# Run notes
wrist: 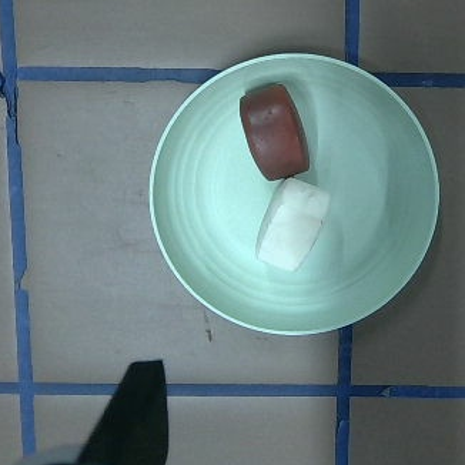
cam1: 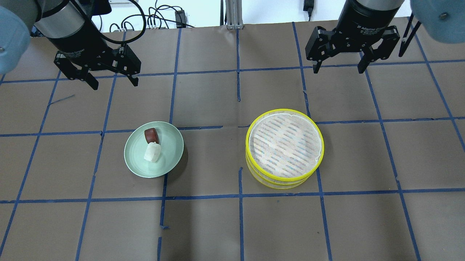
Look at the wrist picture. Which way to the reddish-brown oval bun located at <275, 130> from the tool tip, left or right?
Left.
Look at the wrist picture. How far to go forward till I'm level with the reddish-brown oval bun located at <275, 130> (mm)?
277 mm.
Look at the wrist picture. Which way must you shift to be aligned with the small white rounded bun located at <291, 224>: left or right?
Left.
